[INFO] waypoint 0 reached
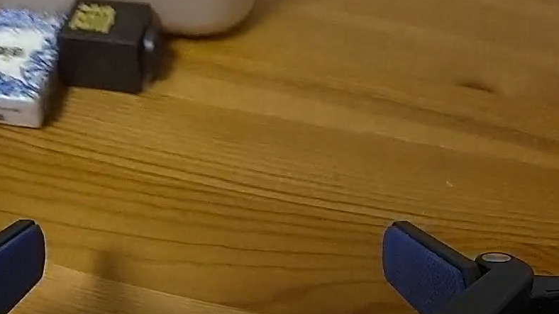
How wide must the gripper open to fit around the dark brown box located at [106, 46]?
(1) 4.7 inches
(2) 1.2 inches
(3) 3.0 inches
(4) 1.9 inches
(4) 1.9 inches
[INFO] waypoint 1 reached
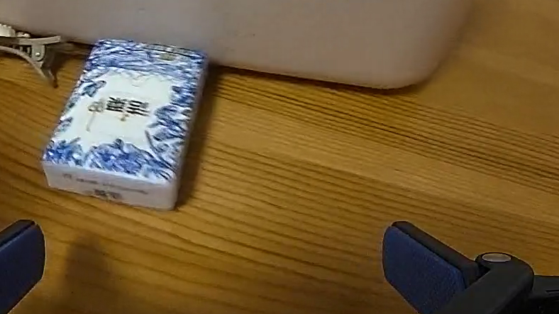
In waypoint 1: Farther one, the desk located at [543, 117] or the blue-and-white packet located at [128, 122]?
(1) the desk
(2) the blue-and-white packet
(1) the desk
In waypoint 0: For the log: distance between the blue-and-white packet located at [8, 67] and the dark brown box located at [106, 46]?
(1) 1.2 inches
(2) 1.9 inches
(2) 1.9 inches
